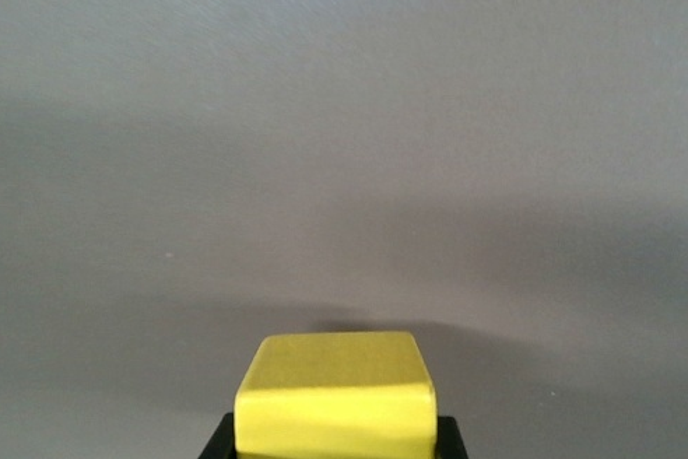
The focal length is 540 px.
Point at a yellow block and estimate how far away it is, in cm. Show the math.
Pixel: (337, 449)
Opposite edges: (238, 456), (435, 447)
Size in pixels = √((435 - 238)² + (456 - 447)²) = 197 px
Actual size ≈ 4.9 cm
Distance from the camera = focal length · actual size / size in pixels = 540 · 4.9 / 197 = 13.4 cm
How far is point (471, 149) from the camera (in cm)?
19.1
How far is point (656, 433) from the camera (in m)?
0.214
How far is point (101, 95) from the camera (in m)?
0.195
